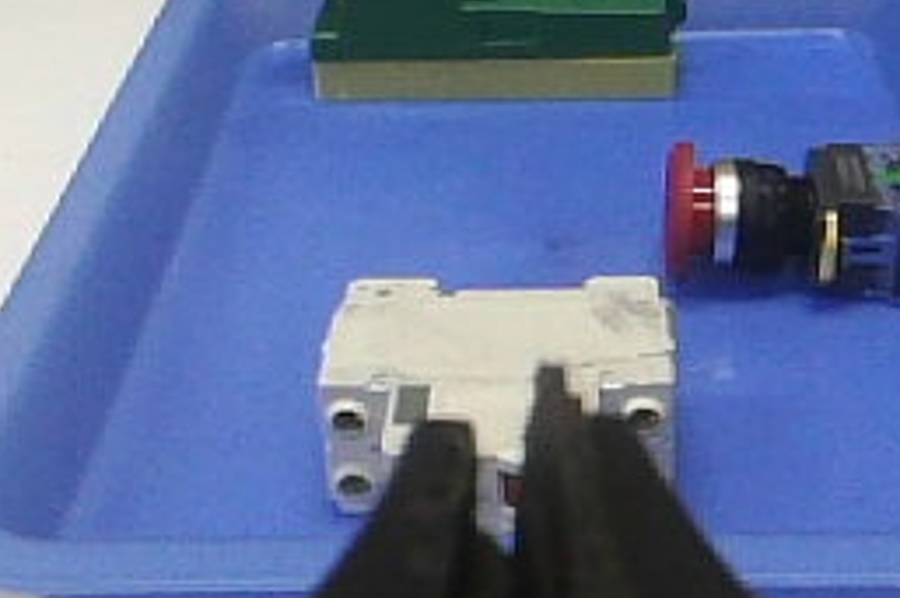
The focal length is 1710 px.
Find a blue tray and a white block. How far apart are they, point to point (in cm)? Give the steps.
Blue tray: pixel (103, 264), depth: about 44.3 cm
White block: pixel (492, 382), depth: about 36.6 cm
Gap in the image plane: about 10.4 cm
Depth gap = 44.3 - 36.6 = 7.7 cm
Straight-line distance = sqrt(gap in the image plane^2 + depth gap^2) = sqrt(10.4^2 + 7.7^2) = 12.9 cm
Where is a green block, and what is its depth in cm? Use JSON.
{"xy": [478, 26], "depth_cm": 54.8}
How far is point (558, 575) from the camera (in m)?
0.101
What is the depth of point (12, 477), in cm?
36.9
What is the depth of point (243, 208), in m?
0.504
